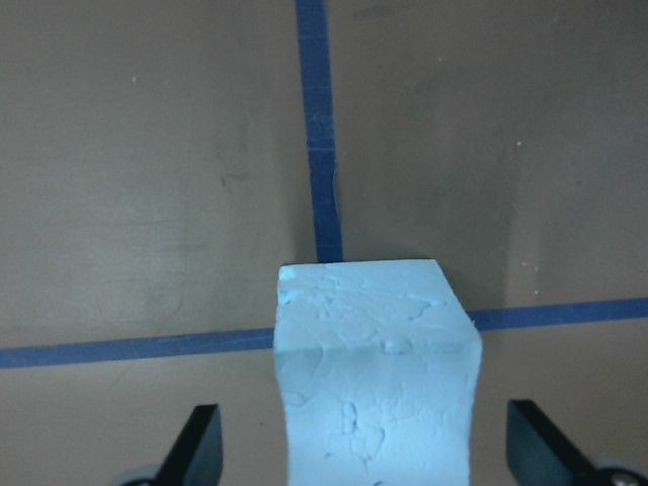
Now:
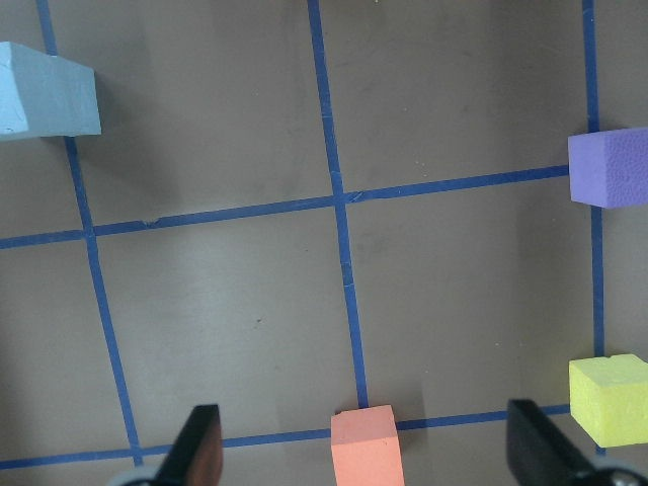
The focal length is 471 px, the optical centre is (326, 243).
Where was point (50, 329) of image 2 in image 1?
out of view
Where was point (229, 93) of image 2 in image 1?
[45, 66]
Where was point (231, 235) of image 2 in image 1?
[87, 395]
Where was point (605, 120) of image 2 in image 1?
out of view
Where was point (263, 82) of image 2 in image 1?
[143, 39]
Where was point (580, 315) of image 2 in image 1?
out of view
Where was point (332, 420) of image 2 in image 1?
out of view
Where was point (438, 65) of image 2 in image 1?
[634, 26]
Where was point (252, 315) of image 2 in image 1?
out of view
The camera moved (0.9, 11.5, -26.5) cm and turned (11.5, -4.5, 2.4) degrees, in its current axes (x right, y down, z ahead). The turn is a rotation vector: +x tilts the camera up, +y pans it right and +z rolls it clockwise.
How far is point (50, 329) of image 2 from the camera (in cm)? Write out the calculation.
Same point in image 1: out of view, so can't triangulate
Depth by eye ≈ 47.7 cm
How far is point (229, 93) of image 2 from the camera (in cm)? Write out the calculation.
Same point in image 1: (45, 66)
Lens distortion: small
Corrected for the turn = (45, 66) rotated by (-11.5, 4.5, -2.4) degrees = (101, 182)
Disparity in x = 101 − 229 = -128 px
Pixels from centre = 101 − 326 = -225 px
Depth = (focal length × move right − pixels from centre × move ahead) ÷ disparity = (471 × 0.9 − (-225) × (-26.5)) ÷ (-128) = (423.9 − 5962.5) ÷ (-128) = -5538.6 ÷ (-128) = 43.3 cm
